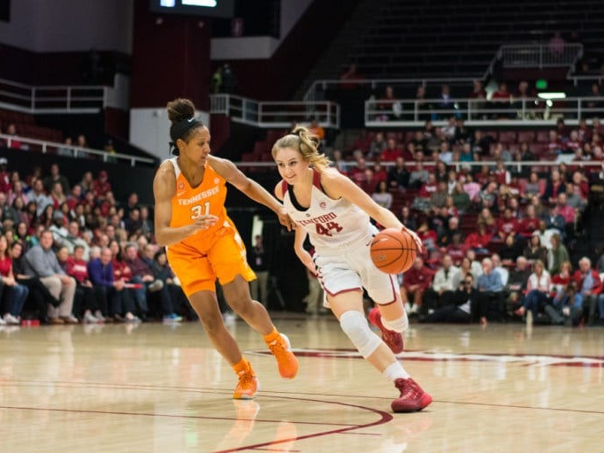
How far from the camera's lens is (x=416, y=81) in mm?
28890

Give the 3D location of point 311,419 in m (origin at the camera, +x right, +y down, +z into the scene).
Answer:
(0.05, 1.04, 6.18)

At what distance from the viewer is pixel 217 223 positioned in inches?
286

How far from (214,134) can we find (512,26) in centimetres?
922

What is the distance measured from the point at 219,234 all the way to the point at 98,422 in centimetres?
170

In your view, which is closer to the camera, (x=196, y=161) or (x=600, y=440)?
(x=600, y=440)

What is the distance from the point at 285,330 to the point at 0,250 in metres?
4.21

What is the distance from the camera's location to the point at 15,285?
1641cm

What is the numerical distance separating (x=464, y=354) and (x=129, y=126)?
55.4 feet

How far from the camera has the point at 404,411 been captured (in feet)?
21.2

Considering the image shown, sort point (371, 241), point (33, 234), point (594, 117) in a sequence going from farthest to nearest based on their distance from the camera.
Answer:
point (594, 117) → point (33, 234) → point (371, 241)

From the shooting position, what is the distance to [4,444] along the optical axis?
17.1ft

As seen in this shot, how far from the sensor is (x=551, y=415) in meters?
6.38

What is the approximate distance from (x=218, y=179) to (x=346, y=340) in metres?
7.42

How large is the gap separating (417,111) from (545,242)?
22.9 feet

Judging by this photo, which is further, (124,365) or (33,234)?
(33,234)

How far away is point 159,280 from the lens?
19061 millimetres

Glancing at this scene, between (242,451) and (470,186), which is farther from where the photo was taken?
(470,186)

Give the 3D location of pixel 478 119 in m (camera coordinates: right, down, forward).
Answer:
(4.12, -2.50, 26.79)

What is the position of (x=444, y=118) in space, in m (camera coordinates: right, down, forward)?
(3.34, -2.54, 27.01)

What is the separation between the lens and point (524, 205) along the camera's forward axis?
21539 millimetres

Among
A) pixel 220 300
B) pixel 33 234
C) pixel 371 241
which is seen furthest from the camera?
pixel 220 300

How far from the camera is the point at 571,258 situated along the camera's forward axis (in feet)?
67.7
